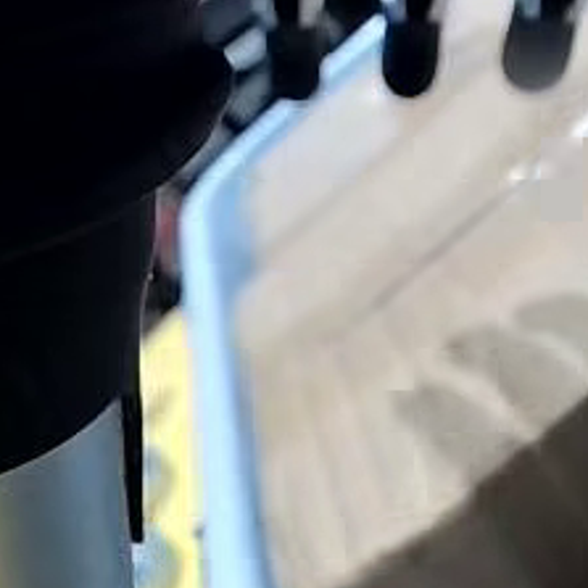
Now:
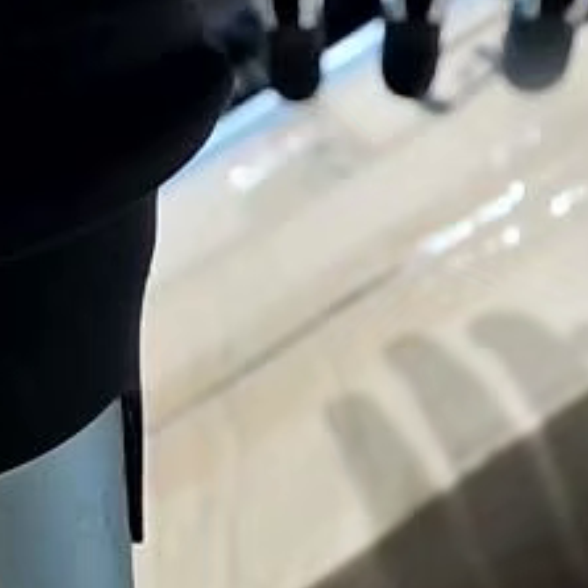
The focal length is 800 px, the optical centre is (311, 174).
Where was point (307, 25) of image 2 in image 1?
on the gripper
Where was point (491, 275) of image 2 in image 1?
out of view
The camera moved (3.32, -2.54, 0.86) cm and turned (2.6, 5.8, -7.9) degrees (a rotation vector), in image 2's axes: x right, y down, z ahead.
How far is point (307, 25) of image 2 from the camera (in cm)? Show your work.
Same point in image 1: it moves with the camera, so can't triangulate
Depth: about 15.4 cm
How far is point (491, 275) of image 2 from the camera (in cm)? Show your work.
Same point in image 1: out of view, so can't triangulate
Depth: about 23.2 cm
